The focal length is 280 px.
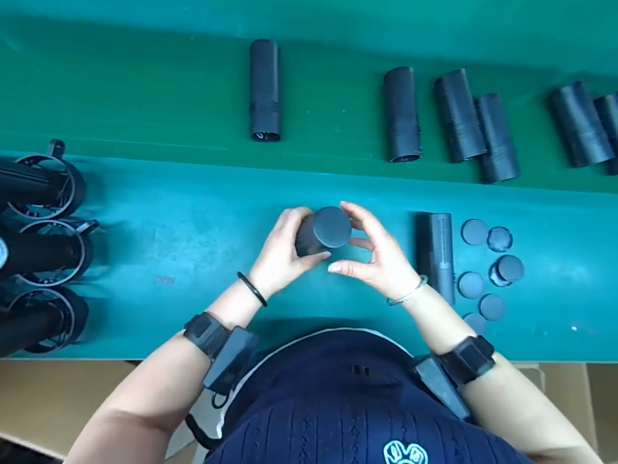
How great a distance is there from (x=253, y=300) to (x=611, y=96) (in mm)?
796

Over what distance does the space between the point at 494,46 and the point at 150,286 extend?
1.830 m

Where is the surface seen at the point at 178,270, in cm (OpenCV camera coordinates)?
(-23.1, 6.8, 50.7)

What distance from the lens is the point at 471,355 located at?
316mm

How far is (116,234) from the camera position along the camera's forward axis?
50.2 centimetres

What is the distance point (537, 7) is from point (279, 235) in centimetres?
164.4

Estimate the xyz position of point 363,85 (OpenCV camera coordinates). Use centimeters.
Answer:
(10.8, -28.9, 56.4)

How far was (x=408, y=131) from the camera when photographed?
0.513 meters

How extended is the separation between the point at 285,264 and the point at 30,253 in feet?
1.390

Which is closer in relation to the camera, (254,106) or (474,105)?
(254,106)

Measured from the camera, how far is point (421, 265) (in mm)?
533

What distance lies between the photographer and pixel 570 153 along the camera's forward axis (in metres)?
0.593

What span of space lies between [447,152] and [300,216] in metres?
0.368

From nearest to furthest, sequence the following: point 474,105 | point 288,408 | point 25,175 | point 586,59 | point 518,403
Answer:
point 288,408, point 518,403, point 25,175, point 474,105, point 586,59

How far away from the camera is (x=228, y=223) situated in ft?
1.696

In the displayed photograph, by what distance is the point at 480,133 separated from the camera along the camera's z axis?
0.530m

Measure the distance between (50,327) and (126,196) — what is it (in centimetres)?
23.1

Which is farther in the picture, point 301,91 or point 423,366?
point 301,91

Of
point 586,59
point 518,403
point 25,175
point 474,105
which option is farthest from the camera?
point 586,59

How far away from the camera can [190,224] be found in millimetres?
504

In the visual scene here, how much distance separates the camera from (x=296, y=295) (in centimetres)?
53.7

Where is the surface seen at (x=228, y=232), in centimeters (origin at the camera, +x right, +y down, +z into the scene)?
(-14.5, 0.1, 51.3)

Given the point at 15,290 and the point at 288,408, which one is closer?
the point at 288,408
